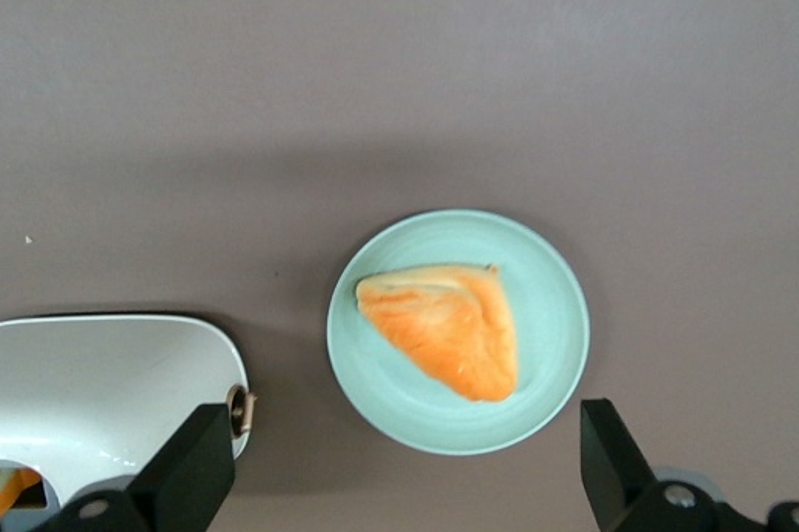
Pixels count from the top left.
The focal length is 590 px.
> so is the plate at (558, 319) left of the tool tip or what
no
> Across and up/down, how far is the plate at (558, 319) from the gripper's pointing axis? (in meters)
right: 0.093 m / down: 0.080 m
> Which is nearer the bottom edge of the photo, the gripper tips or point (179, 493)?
point (179, 493)
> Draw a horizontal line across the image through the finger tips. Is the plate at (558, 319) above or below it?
above
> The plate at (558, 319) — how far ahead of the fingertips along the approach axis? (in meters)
0.298 m
